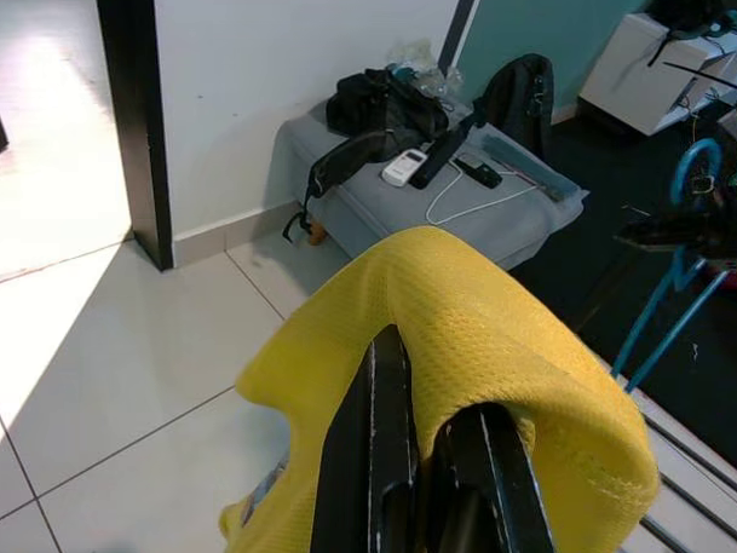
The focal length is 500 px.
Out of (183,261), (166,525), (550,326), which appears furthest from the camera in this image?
(183,261)

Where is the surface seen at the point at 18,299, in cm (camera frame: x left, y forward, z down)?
(72.4, 102.2, 4.7)

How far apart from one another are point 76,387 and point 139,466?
0.663 ft

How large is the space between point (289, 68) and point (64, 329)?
704mm

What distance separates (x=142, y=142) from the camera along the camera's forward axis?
0.923 meters

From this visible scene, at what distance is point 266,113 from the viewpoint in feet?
3.438

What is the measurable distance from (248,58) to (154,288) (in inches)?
21.60

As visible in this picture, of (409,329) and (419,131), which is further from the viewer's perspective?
(419,131)

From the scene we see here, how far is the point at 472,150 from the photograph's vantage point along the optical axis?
1181mm

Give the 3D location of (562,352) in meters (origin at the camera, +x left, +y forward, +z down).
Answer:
(-0.040, 0.100, 0.016)

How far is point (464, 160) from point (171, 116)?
0.622m

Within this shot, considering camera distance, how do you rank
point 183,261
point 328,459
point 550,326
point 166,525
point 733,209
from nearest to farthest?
point 328,459 < point 550,326 < point 733,209 < point 166,525 < point 183,261

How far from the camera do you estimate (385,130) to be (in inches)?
40.53

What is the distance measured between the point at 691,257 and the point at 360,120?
77.4 cm

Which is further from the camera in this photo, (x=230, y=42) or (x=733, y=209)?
(x=230, y=42)

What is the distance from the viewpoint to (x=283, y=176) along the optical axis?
48.28 inches

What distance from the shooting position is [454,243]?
132 millimetres

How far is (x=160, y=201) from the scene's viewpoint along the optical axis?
101.8cm

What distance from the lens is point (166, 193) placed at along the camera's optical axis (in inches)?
39.82

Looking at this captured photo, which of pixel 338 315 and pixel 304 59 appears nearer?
pixel 338 315

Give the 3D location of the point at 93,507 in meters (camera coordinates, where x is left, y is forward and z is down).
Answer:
(0.462, 0.829, 0.389)

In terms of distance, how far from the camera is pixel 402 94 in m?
1.035
